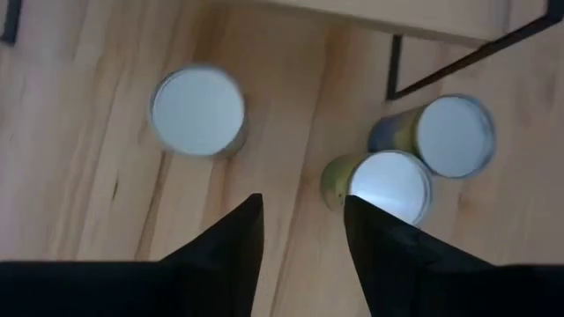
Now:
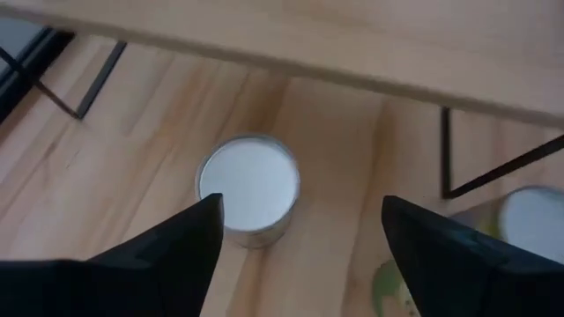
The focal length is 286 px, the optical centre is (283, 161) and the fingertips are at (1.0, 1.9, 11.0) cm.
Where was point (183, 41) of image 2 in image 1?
out of view
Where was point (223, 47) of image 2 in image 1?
out of view
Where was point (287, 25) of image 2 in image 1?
out of view
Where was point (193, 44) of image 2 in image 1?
out of view
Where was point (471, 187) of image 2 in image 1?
[415, 89]
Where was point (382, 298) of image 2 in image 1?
[326, 190]
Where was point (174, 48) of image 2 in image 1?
out of view
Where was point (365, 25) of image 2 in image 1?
out of view
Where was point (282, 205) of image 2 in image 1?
[234, 127]
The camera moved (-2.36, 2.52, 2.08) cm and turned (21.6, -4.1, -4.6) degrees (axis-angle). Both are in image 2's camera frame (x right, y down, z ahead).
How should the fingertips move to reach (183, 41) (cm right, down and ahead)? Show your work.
Same point in image 1: out of view, so can't triangulate
Depth: about 16.8 cm
Right of the camera = (x - centre x) * depth / focal length = (183 - 283) * 16.8 / 286 = -5.9 cm
Down from the camera = (y - centre y) * depth / focal length = (41 - 161) * 16.8 / 286 = -7.0 cm
From the fingertips = (right, down, depth) - fingertips = (-5.9, -7.0, 16.8) - (1.0, 1.9, 11.0) = (-6.9, -8.9, 5.8) cm
Between the fingers? no
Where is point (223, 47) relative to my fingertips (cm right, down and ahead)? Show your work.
Same point in image 1: out of view, so can't triangulate
Depth: about 16.7 cm
Right of the camera = (x - centre x) * depth / focal length = (223 - 283) * 16.7 / 286 = -3.5 cm
Down from the camera = (y - centre y) * depth / focal length = (47 - 161) * 16.7 / 286 = -6.7 cm
From the fingertips = (right, down, depth) - fingertips = (-3.5, -6.7, 16.7) - (1.0, 1.9, 11.0) = (-4.5, -8.6, 5.7) cm
Between the fingers? no
